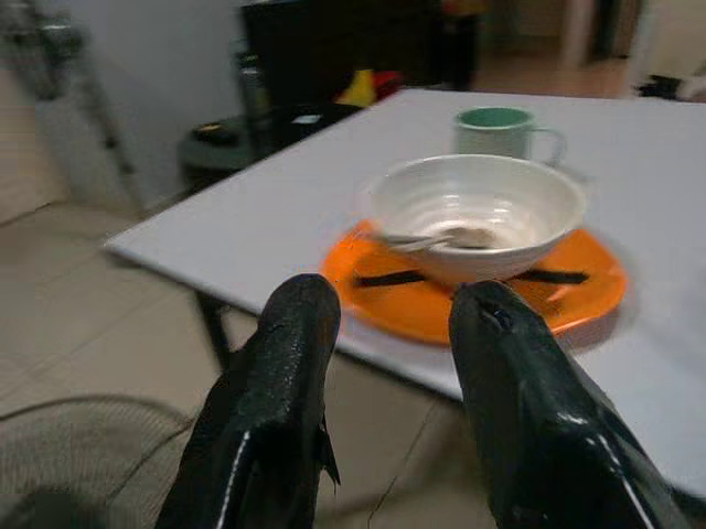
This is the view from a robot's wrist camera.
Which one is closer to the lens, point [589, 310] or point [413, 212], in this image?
point [589, 310]
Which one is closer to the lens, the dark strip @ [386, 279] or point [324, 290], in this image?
point [324, 290]
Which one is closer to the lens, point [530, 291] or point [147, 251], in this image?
point [530, 291]
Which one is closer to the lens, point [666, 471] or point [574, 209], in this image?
point [666, 471]
